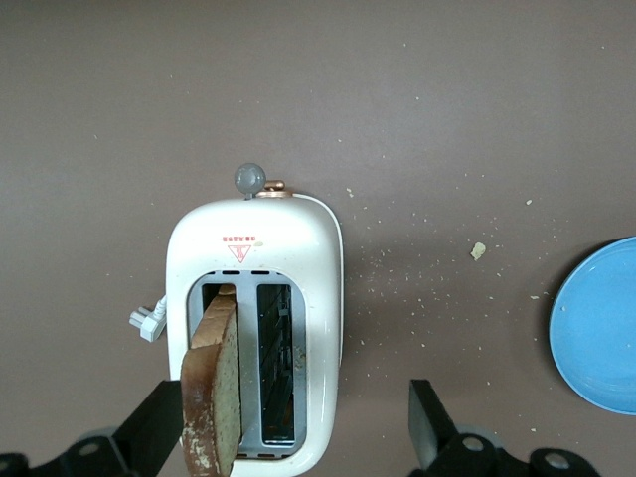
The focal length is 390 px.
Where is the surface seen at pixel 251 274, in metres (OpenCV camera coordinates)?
(-0.051, 0.024, 0.285)

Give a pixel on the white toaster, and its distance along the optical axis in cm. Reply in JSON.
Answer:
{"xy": [253, 249], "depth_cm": 27.7}

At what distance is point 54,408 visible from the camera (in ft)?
1.595

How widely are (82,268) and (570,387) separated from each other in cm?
57.6

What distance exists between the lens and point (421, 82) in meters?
0.409

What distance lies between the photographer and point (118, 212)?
1.468ft

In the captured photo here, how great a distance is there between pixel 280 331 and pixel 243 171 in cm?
14.9

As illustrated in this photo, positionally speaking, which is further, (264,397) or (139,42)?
(139,42)

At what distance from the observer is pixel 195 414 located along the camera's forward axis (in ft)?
0.714

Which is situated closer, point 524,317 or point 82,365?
point 524,317

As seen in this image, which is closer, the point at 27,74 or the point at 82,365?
the point at 27,74

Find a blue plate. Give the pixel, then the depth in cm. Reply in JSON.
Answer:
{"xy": [601, 328], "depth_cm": 42.6}

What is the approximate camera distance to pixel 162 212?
17.49 inches

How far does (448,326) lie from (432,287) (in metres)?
0.050

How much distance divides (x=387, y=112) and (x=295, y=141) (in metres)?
0.104

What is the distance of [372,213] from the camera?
431 millimetres

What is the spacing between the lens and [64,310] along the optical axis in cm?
46.8

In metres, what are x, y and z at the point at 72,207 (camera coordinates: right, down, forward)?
(-0.294, -0.042, 0.450)

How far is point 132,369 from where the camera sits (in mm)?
472
